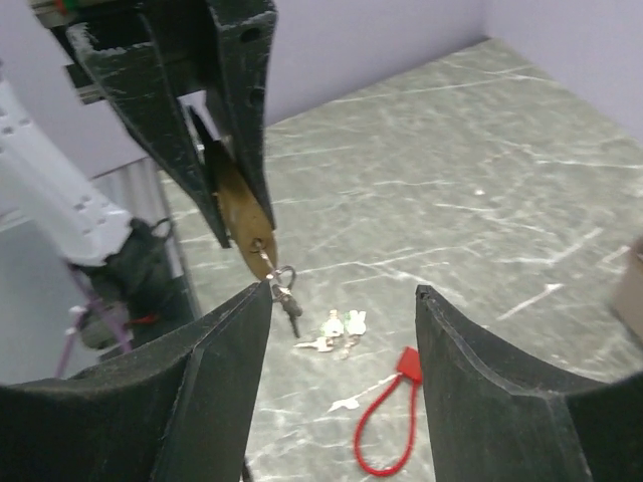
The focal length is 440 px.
Now find how far the surface at (163, 323) is from the surface at (317, 330). Give it in inches. A rough figure will do.
=> 8in
the depth at the surface at (163, 323)? Give it in inches. A rough figure will do.
=> 23in
How far off is the surface at (20, 269) from whoever took this picture? Give it in inches. A rough figure will do.
=> 27in
What's the distance between the surface at (234, 48) and the surface at (349, 119)? Give it in inches. A rough figure will do.
=> 26in
Quick one: depth of the surface at (349, 119)? Give it in inches. A rough figure will do.
=> 31in
Let me know the depth of the surface at (82, 334). Give it in inches. A rough figure will do.
=> 24in
How long would a straight line from the surface at (20, 269) to the surface at (82, 334) be? Give it in inches. A rough figure will do.
=> 7in
